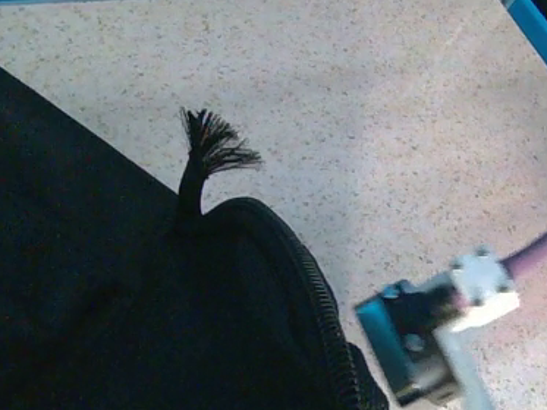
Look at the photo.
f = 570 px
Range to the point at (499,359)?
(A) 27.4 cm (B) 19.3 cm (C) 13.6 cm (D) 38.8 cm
D
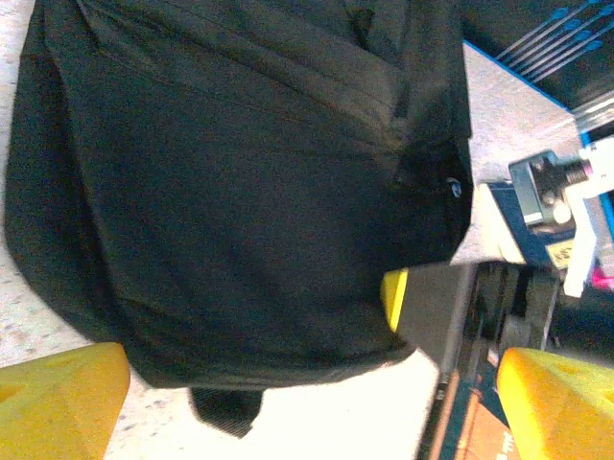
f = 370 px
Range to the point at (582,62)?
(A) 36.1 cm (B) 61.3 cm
B
